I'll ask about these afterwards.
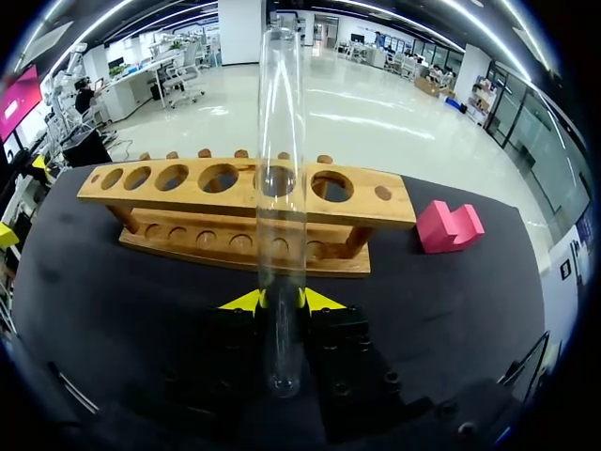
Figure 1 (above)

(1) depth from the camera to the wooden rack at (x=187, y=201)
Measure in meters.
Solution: 0.09 m
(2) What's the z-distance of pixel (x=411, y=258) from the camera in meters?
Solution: 0.17 m
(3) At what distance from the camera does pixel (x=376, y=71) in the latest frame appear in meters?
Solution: 4.01 m
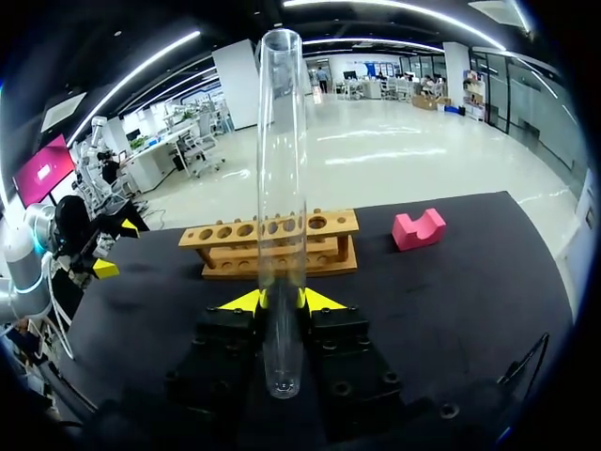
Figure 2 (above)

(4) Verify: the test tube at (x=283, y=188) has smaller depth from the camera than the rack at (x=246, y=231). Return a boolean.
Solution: True
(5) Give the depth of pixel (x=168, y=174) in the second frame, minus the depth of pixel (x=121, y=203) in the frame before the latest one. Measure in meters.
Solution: 3.29 m
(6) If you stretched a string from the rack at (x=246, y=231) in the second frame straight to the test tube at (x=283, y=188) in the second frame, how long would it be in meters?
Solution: 0.18 m
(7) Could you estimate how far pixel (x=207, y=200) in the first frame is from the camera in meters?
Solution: 0.09 m
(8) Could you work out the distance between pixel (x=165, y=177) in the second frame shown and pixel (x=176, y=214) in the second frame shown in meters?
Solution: 1.81 m
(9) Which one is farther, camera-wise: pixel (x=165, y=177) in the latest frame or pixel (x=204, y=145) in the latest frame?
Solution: Pixel (x=165, y=177) in the latest frame
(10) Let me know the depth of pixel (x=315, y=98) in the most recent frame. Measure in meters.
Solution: 5.31 m
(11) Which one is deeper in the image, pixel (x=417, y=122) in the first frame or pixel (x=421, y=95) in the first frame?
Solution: Pixel (x=421, y=95) in the first frame
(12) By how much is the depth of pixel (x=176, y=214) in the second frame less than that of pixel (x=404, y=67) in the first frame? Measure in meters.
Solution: 1.75 m
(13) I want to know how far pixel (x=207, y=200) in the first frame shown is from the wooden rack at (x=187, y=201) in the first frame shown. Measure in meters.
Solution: 0.01 m
